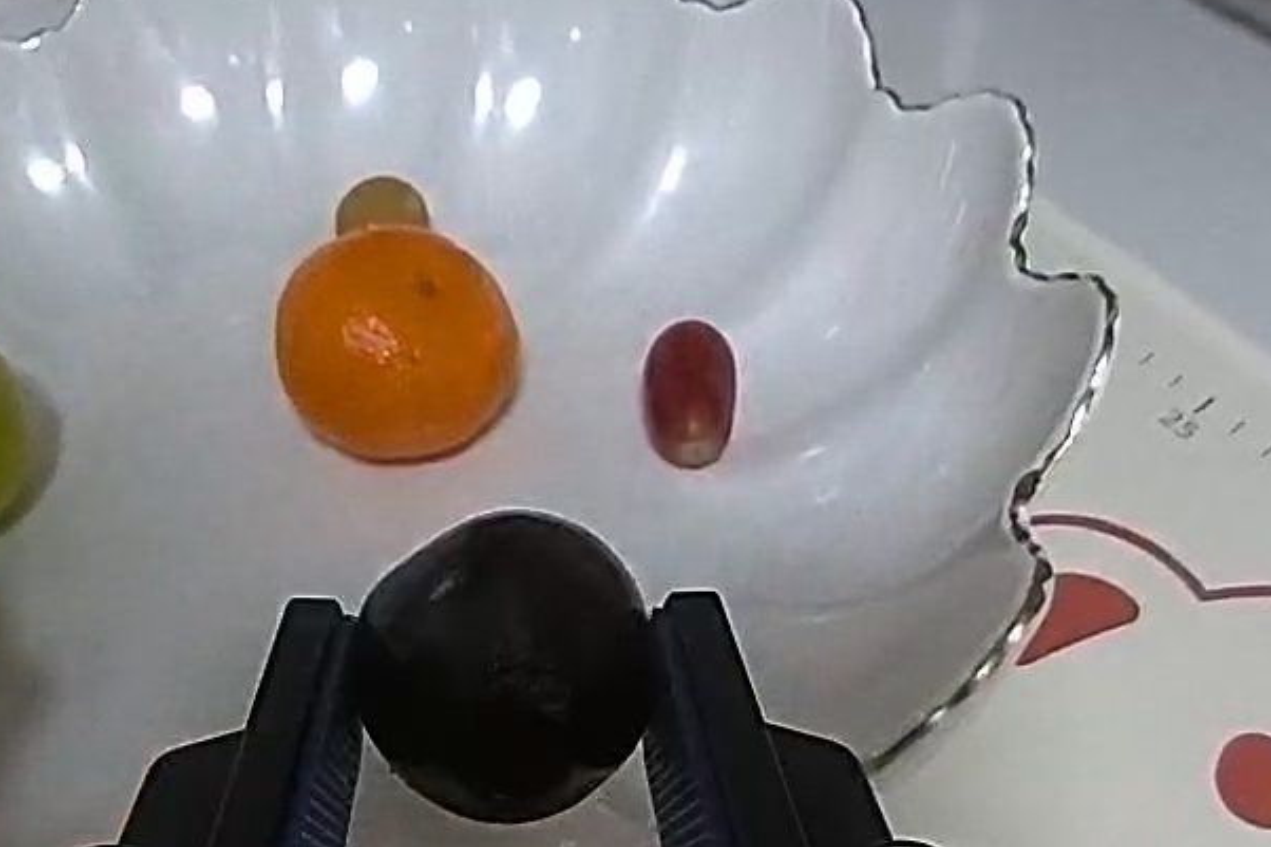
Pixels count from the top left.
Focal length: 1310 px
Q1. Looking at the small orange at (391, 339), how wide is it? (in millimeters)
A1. 47 millimeters

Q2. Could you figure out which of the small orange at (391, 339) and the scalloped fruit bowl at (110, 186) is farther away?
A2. the scalloped fruit bowl

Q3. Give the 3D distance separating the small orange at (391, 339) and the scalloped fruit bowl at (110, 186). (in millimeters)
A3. 116 millimeters

